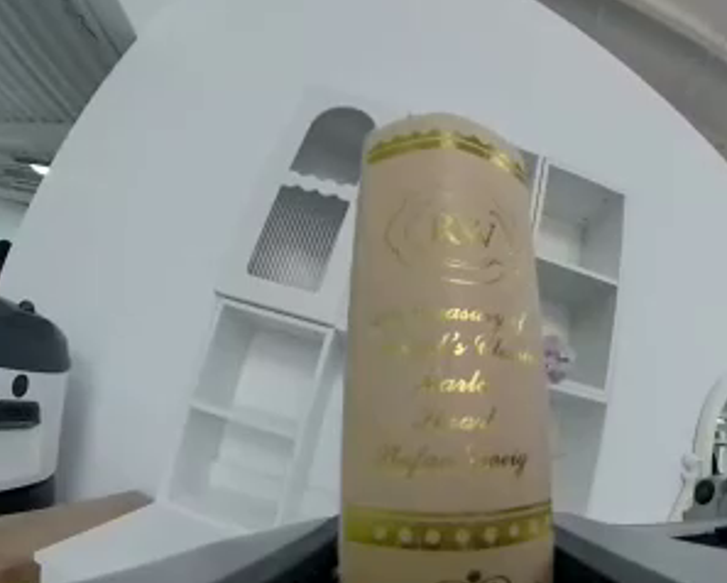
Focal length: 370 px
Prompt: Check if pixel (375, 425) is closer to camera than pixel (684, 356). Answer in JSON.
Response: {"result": true}

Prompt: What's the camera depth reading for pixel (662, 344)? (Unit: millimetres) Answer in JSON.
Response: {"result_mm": 1024}

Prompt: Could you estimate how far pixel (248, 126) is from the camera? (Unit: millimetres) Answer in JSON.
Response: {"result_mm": 1328}

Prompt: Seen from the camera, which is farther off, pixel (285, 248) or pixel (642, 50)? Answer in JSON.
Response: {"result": "pixel (642, 50)"}

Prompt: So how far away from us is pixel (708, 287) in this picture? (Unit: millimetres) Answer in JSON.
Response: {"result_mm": 1079}

